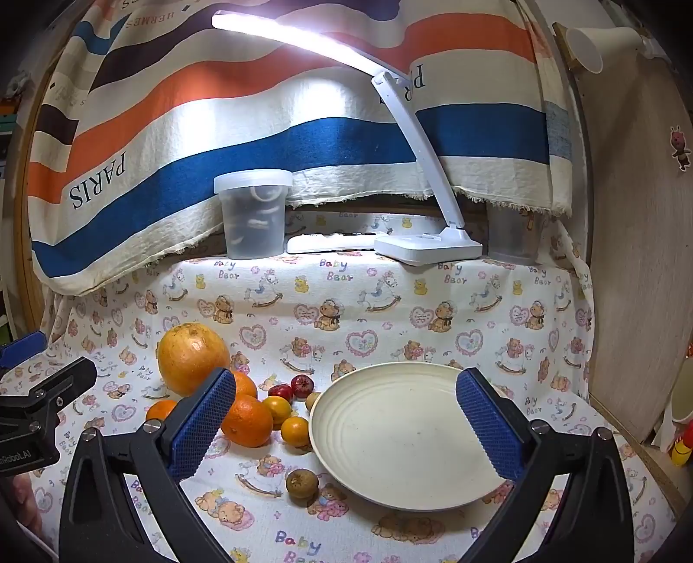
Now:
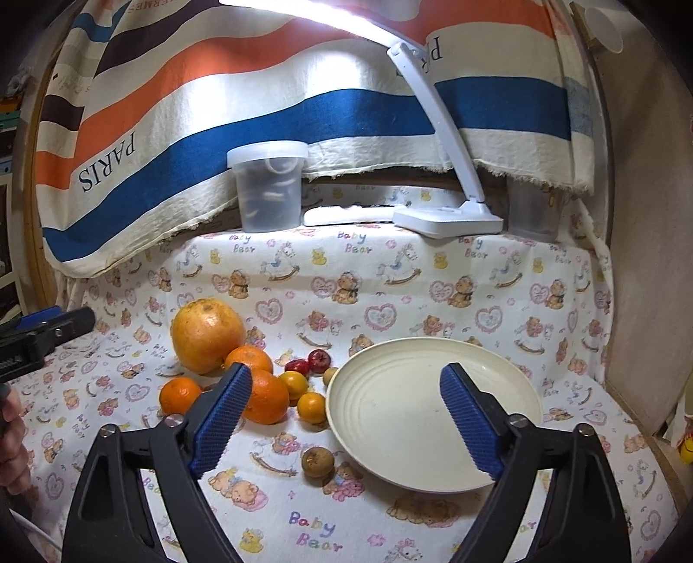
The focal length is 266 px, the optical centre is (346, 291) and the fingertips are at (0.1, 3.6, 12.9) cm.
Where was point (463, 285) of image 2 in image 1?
[443, 310]
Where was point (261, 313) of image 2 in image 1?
[245, 338]
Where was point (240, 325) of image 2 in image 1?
[224, 350]
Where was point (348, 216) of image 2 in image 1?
[329, 244]
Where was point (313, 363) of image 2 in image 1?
[296, 388]
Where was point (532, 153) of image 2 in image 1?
[511, 179]
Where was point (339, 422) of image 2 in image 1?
[322, 445]
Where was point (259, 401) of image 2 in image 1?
[243, 424]
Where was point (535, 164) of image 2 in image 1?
[514, 190]
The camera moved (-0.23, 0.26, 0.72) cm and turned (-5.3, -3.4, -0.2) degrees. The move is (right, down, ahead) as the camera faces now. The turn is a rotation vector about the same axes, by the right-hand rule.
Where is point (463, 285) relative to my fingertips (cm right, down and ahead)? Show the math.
In image 1: (443, 310)
Lens distortion: small
With the camera's turn undone = (443, 310) rotated by (5.3, 3.4, 0.2) degrees = (461, 286)
Disparity in x = 461 - 463 = -2 px, too small to triangulate
Depth: about 28.0 cm
Right of the camera: about 13.2 cm
Down from the camera: about -0.8 cm
Offset = (right, down, depth) - fingertips = (13.2, -0.8, 28.0) - (0.1, 3.6, 12.9) = (13.1, -4.4, 15.1) cm
Between the fingers? no
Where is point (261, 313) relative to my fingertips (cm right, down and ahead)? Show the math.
In image 1: (245, 338)
Lens distortion: small
With the camera's turn undone = (245, 338) rotated by (5.3, 3.4, 0.2) degrees = (264, 312)
Disparity in x = 264 - 261 = 3 px, too small to triangulate
Depth: about 31.5 cm
Right of the camera: about -10.4 cm
Down from the camera: about 2.6 cm
Offset = (right, down, depth) - fingertips = (-10.4, 2.6, 31.5) - (0.1, 3.6, 12.9) = (-10.5, -1.0, 18.6) cm
Between the fingers? no
